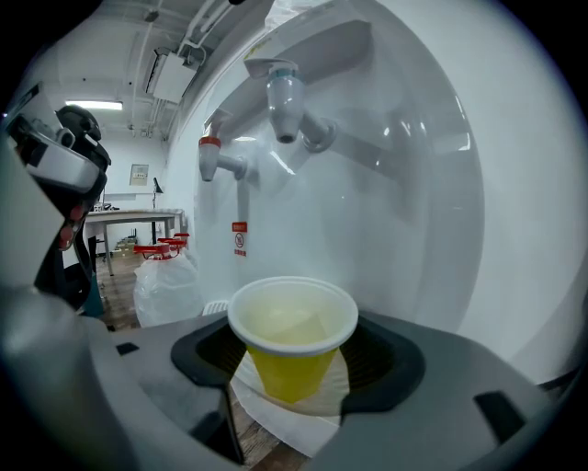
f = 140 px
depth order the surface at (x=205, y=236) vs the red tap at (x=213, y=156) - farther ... surface at (x=205, y=236)
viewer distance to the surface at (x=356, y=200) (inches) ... 3
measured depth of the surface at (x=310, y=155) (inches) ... 4
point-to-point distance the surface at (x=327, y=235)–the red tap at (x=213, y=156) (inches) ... 5
